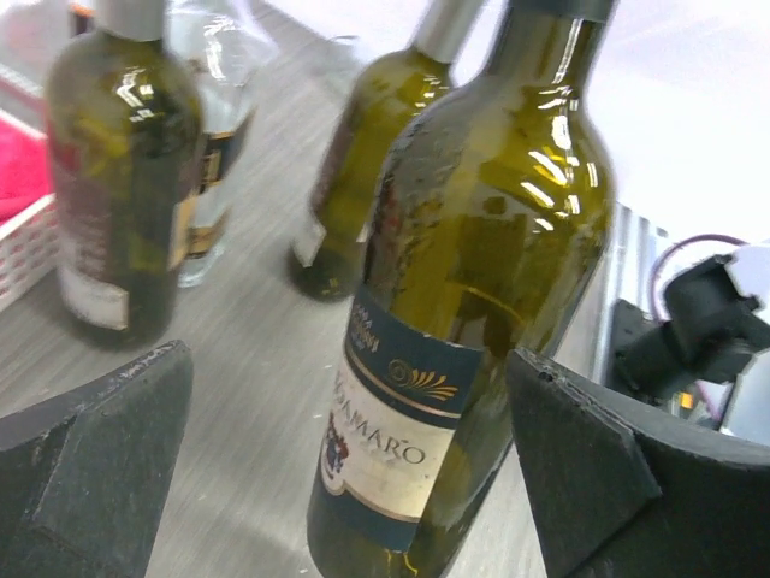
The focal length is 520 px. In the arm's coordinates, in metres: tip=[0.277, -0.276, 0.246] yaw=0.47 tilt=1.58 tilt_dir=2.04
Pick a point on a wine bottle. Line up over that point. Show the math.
Wine bottle: at (120, 90)
Going straight down, the gripper lands at: (234, 554)
Offset right in the picture ≈ -0.097 m
Offset up in the picture ≈ 0.124 m
Picture right, in the arm's axes = (cos(yaw), sin(yaw)) = (cos(0.47), sin(0.47)) = (0.892, 0.453)
Picture up, in the arm's axes = (-sin(yaw), cos(yaw)) = (-0.453, 0.892)
Move = offset right × picture right + offset up × picture up = -0.097 × (0.892, 0.453) + 0.124 × (-0.453, 0.892) = (-0.143, 0.067) m
Goal = tip + move = (0.277, -0.276) + (-0.143, 0.067) = (0.134, -0.209) m
Length of the move = √((-0.143)² + 0.067²) = 0.158 m
Lined up to begin with (within 0.02 m)? 0.158 ≥ 0.02, so no
